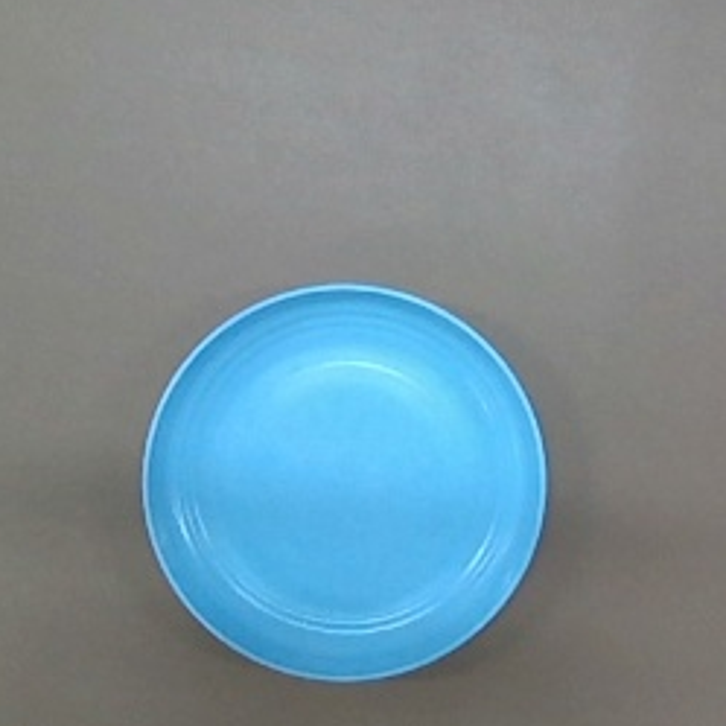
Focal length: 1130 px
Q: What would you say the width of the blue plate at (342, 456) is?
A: about 19.8 cm
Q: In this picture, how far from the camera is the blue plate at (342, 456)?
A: about 57.5 cm
